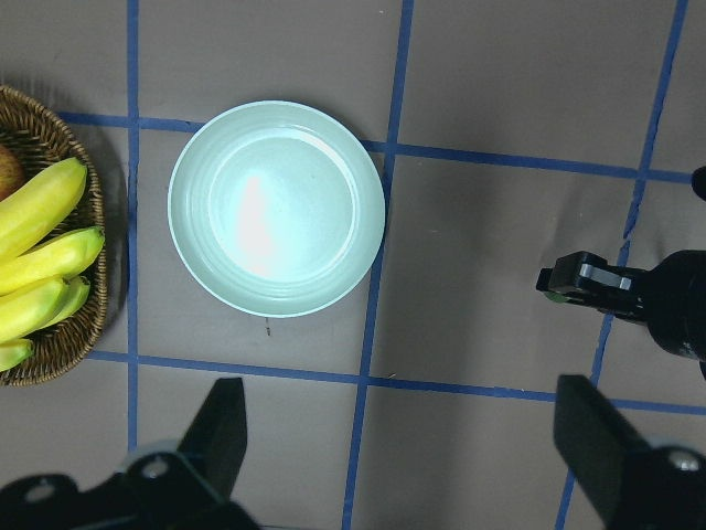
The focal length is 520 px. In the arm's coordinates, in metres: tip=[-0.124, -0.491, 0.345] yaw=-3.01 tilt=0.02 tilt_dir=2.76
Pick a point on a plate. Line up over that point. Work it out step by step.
Plate: pixel (276, 203)
Where the gripper would land: (374, 230)
Gap right in the picture ~ -0.092 m
Gap up in the picture ~ 0.024 m
Picture right, in the arm's axes = (cos(yaw), sin(yaw)) = (cos(-3.01), sin(-3.01)) = (-0.991, -0.131)
Picture up, in the arm's axes = (-sin(yaw), cos(yaw)) = (0.131, -0.991)
Move = gap right * picture right + gap up * picture up = -0.092 * (-0.991, -0.131) + 0.024 * (0.131, -0.991) = (0.094, -0.012) m
Target = tip + move = (-0.124, -0.491) + (0.094, -0.012) = (-0.030, -0.503) m
Distance to move = sqrt(0.094**2 + (-0.012)**2) = 0.095 m
Lined up before the move (within 0.02 m)? 0.095 >= 0.02, so no
